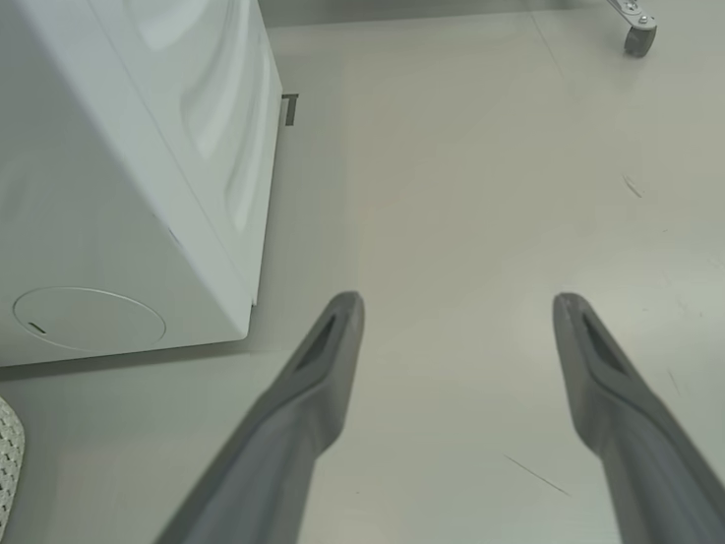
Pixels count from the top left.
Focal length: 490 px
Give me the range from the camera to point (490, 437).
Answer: 42.3 cm
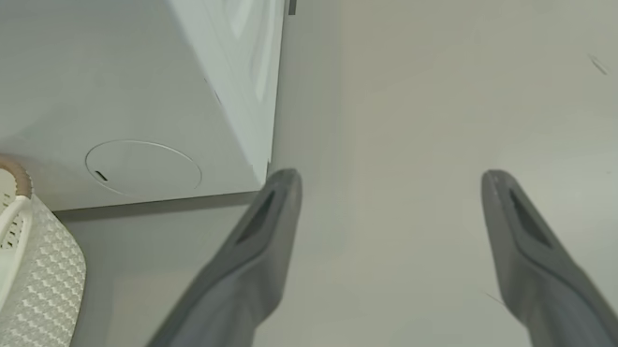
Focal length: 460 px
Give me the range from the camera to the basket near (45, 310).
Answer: 45.3 cm
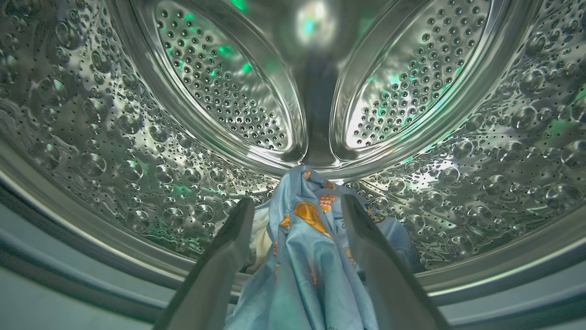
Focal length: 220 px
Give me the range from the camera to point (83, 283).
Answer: 13.7 cm
